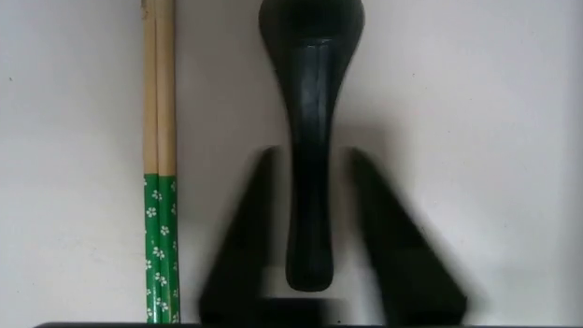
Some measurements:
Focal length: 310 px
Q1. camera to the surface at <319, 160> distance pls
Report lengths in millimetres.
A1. Close to 116 mm.

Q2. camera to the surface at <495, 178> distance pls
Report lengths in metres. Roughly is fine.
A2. Its depth is about 0.13 m.

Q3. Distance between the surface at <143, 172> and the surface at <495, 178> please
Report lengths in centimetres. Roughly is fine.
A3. Looks like 16 cm.

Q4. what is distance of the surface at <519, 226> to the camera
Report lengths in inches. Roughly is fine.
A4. Around 5 in.

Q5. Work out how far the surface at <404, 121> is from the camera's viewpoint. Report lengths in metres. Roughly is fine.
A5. I'd estimate 0.14 m.

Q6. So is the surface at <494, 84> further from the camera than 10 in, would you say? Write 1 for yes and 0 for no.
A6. 0

